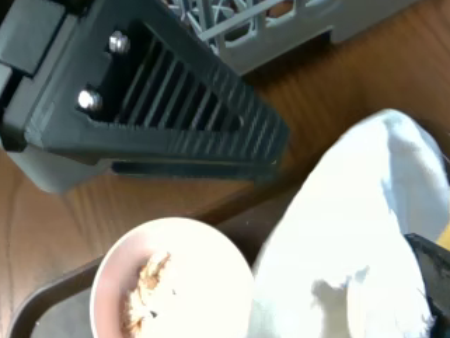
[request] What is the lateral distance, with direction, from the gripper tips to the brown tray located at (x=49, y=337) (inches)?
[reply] 3.6 in to the left
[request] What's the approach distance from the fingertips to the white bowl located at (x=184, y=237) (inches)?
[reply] 8.2 in
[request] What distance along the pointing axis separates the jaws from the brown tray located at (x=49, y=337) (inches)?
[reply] 7.3 in
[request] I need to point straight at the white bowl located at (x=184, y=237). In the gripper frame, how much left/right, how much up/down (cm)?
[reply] 1.8 cm to the right, 16.5 cm down
